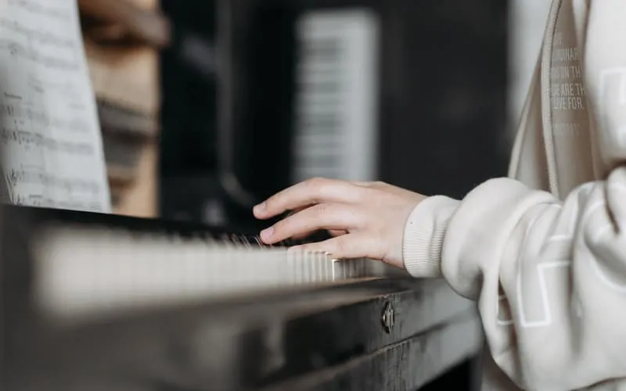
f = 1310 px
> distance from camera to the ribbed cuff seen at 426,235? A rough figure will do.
132 centimeters.
